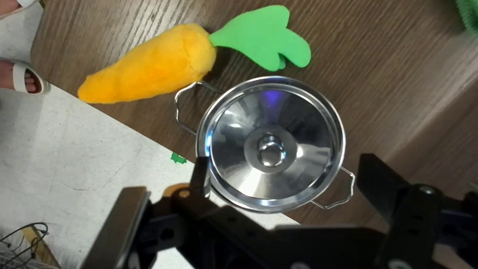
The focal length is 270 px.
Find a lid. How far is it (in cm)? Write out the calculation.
Pixel: (235, 150)
Edges: (196, 144), (345, 144)
Span in the image = 345 - 196 = 149 px
Actual span ≈ 10.2 cm
Depth = focal length * actual span / span in the image = 270 * 10.2 / 149 = 18.5 cm
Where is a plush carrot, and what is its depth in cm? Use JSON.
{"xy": [149, 67], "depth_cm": 17.3}
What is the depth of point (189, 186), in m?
0.119
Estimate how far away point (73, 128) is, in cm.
99.0
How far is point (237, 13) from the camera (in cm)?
19.2
